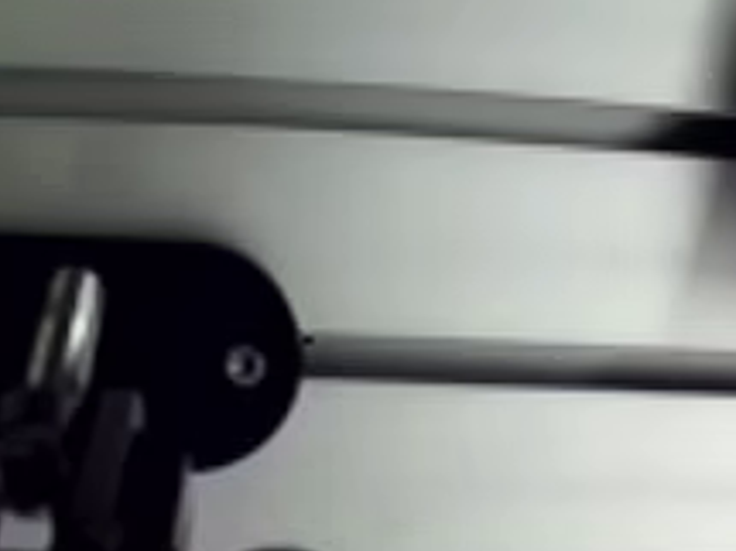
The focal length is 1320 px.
Question: Please tell me the depth of point (573, 402) as seen from the camera. Answer in centimeters. Answer in JSON.
Answer: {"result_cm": 27}

Question: depth from camera for point (80, 90)
Answer in centimeters. Answer in JSON.
Answer: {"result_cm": 26}

Question: How far into the scene is point (320, 258), counting from the camera in centimeters? Answer in JSON.
Answer: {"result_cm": 26}

Question: In the actual world, point (717, 145) is how far from point (573, 402) in centimeters? Answer in JSON.
Answer: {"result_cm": 6}

